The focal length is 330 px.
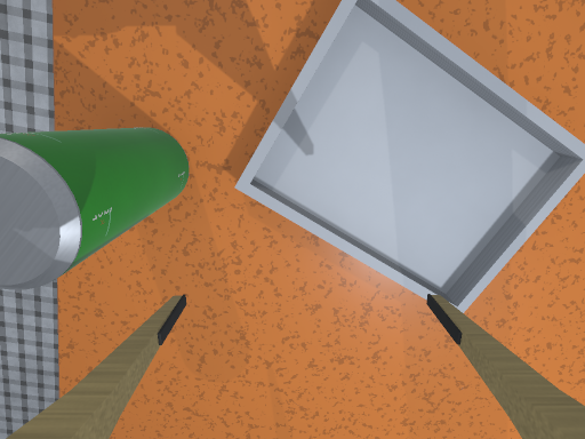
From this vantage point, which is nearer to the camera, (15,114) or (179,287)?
(179,287)

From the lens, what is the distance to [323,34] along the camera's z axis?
190 millimetres

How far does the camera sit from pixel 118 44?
0.209 m

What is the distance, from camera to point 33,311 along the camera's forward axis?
0.958 meters

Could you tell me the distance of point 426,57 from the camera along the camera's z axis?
8.33 inches

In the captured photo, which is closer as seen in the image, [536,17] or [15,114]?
[536,17]

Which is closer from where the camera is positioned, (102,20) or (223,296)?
(102,20)

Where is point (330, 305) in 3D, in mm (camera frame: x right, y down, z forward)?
(31, 70, 267)

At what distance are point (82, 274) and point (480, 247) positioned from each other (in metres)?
0.309

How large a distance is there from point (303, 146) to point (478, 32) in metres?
0.133

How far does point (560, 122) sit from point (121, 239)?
1.074ft

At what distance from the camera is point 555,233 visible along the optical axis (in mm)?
252

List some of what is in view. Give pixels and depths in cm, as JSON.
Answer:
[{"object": "tray", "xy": [411, 154], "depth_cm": 23.0}, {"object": "can", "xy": [78, 194], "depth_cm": 10.9}]

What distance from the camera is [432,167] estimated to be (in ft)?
0.762

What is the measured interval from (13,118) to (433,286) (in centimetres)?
101.3

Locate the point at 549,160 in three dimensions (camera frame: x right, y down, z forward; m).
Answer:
(0.182, -0.042, 0.232)

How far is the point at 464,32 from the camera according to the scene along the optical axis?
0.211 metres

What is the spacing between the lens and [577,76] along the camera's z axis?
0.219 metres
